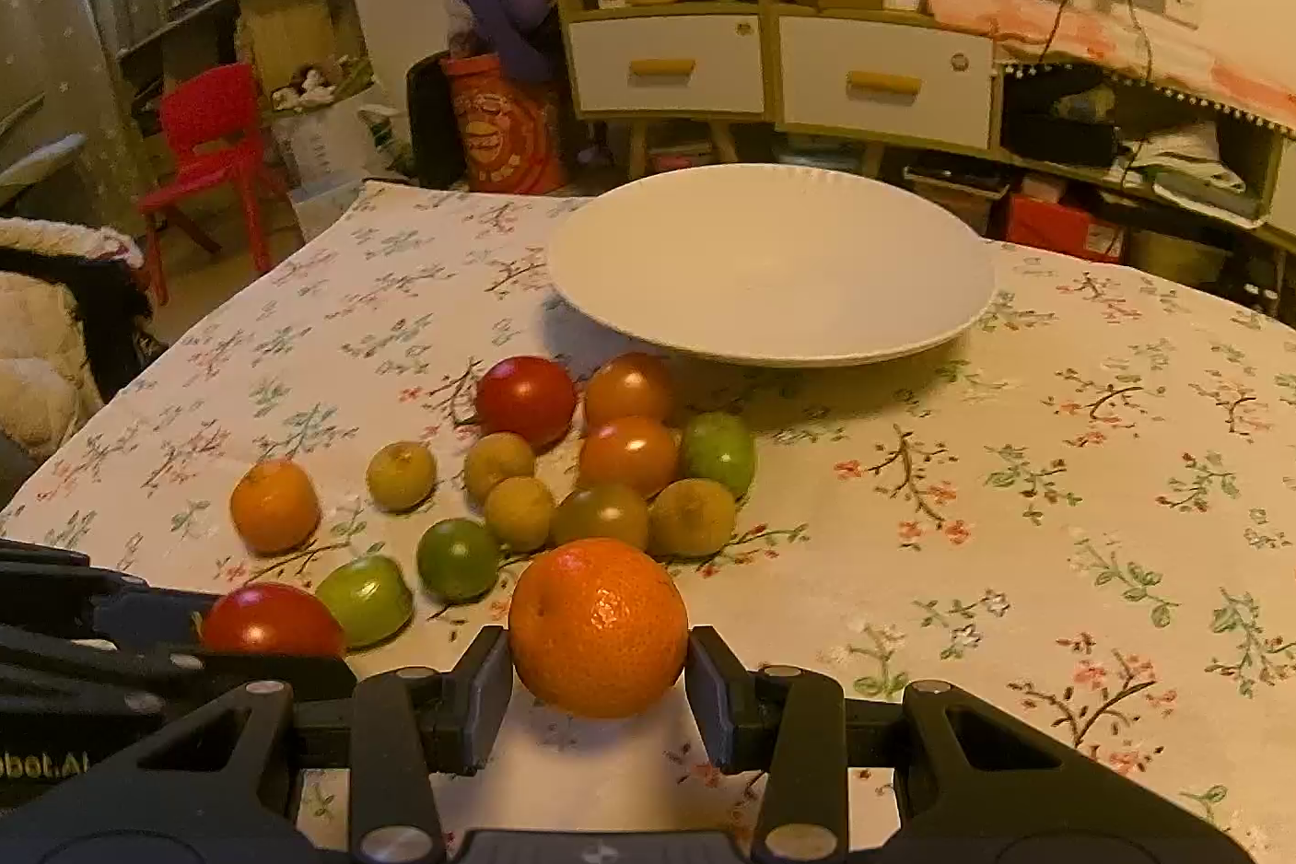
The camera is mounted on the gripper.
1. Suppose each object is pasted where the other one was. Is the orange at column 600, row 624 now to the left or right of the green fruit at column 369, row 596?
left
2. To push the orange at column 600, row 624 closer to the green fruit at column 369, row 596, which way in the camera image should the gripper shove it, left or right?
left
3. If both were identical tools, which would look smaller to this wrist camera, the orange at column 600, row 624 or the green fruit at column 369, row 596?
the green fruit
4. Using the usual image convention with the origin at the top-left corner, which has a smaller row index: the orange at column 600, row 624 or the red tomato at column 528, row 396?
the red tomato
